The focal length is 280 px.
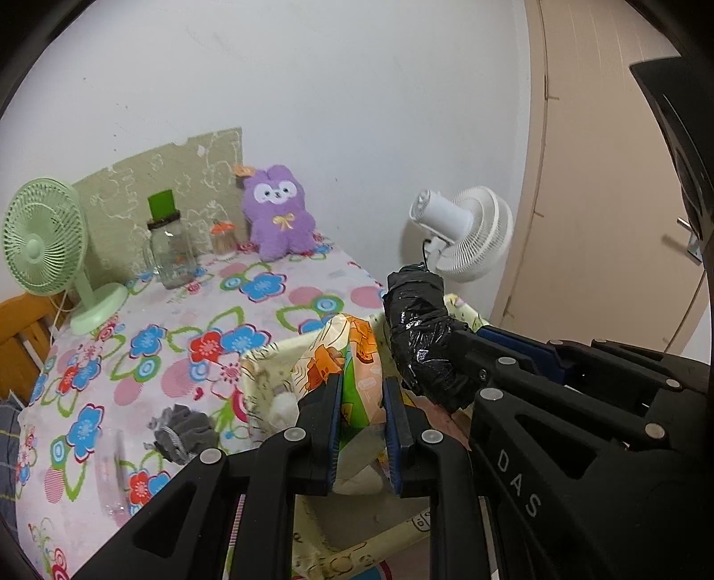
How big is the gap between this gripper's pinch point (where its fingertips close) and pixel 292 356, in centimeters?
8.4

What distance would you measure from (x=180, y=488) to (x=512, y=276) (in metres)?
1.329

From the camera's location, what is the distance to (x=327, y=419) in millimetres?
82

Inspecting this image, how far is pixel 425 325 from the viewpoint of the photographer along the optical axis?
0.154 meters

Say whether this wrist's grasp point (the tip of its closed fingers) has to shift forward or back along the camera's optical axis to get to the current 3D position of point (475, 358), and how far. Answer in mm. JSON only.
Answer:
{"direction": "back", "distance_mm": 21}

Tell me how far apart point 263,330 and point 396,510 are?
0.901 ft

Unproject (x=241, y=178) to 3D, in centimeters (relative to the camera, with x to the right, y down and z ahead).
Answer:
(-26.9, -30.3, 52.8)

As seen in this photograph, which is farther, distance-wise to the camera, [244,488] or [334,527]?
[334,527]

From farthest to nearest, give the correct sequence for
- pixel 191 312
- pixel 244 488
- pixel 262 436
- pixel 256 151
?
pixel 256 151 → pixel 191 312 → pixel 262 436 → pixel 244 488

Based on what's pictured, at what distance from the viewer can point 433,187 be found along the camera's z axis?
0.786 metres

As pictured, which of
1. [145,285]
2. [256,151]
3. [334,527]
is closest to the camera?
[334,527]

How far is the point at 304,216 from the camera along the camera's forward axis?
0.530m

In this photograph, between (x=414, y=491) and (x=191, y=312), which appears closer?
(x=414, y=491)

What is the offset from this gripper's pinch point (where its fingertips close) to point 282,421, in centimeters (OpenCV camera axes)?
(-5.0, 3.7, 3.4)

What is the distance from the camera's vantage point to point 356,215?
724mm

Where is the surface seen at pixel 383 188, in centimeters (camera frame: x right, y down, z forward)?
(6.6, -34.6, 71.6)

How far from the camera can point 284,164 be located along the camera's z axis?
1.836 ft

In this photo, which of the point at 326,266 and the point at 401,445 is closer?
the point at 401,445

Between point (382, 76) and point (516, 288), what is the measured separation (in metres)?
1.029

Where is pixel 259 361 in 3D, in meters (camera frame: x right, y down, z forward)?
(-0.072, 0.036, 0.186)

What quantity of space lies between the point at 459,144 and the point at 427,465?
941 millimetres

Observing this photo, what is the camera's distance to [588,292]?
772 mm

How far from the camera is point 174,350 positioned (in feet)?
1.042

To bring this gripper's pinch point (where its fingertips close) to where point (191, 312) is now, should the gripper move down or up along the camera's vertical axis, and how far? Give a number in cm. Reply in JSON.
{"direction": "up", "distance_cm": 3.4}

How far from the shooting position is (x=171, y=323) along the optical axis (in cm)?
36.5

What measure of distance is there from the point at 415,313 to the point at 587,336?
1101 mm

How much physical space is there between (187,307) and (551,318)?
125.4cm
